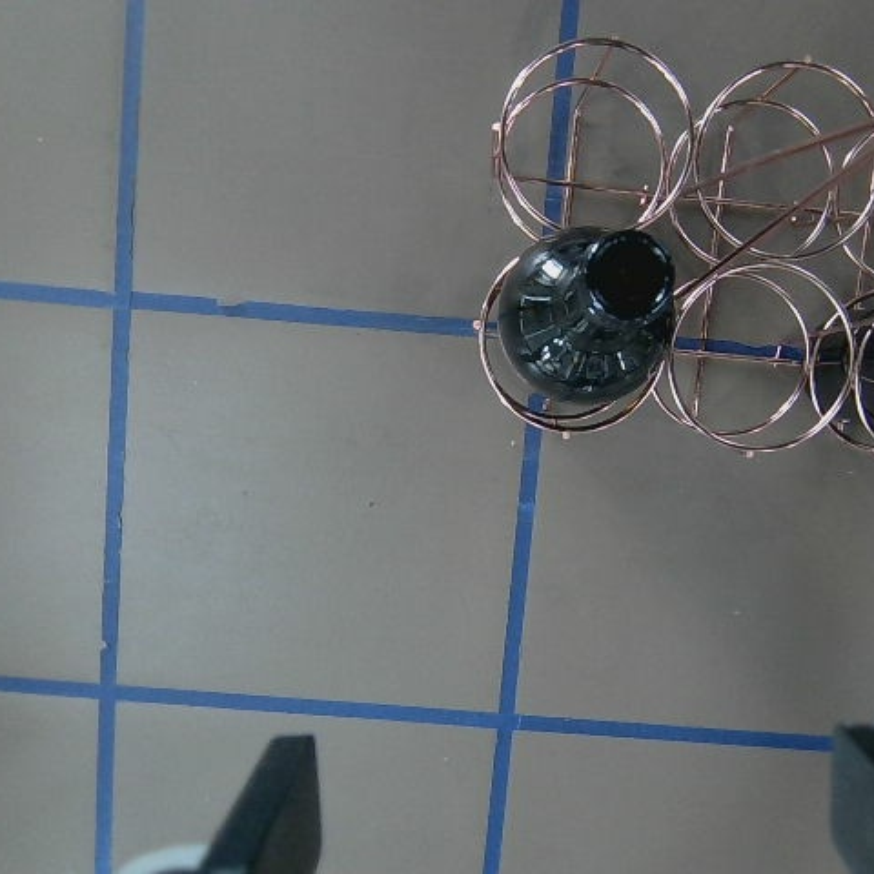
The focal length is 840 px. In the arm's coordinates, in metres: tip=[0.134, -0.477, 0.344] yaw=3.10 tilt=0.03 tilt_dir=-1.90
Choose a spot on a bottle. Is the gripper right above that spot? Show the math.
Bottle: at (585, 299)
Going straight down, the gripper lands at: (524, 496)
Offset right in the image ≈ 0.013 m
Offset up in the image ≈ 0.093 m
Image right, in the arm's axes = (cos(yaw), sin(yaw)) = (cos(3.10), sin(3.10)) = (-0.999, 0.042)
Image up, in the arm's axes = (-sin(yaw), cos(yaw)) = (-0.042, -0.999)
Move = offset right × image right + offset up × image up = 0.013 × (-0.999, 0.042) + 0.093 × (-0.042, -0.999) = (-0.017, -0.092) m
Goal = tip + move = (0.134, -0.477) + (-0.017, -0.092) = (0.117, -0.569) m
Distance to move = √((-0.017)² + (-0.092)²) = 0.094 m
Lined up (within 0.02 m)? 0.094 ≥ 0.02, so no
